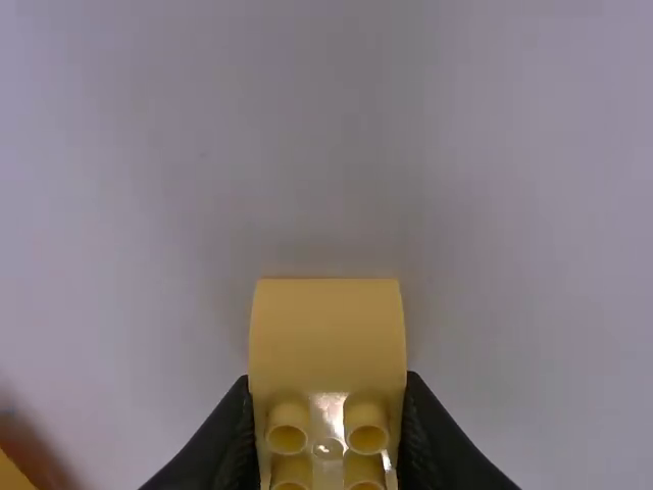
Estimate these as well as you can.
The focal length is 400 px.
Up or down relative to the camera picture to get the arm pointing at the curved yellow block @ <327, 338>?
up
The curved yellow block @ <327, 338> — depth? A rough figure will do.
81 millimeters
